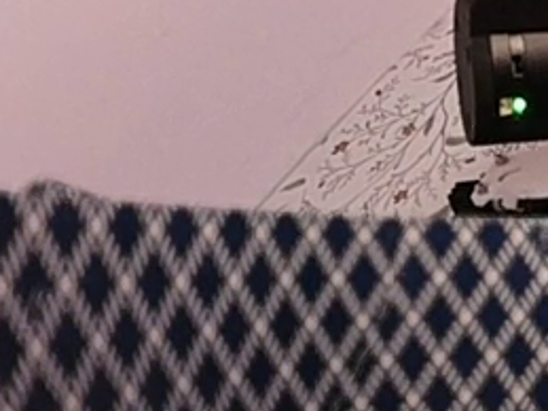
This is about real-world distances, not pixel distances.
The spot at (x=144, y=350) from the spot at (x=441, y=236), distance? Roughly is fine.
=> approx. 22 mm
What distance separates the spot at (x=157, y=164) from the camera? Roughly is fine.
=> approx. 645 mm
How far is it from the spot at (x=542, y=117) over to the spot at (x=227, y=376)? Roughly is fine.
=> approx. 208 mm
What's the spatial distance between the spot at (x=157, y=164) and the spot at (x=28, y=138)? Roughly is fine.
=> approx. 120 mm
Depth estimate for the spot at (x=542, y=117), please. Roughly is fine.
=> approx. 230 mm
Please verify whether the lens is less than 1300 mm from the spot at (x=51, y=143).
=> yes
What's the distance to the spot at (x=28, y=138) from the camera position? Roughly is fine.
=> approx. 584 mm
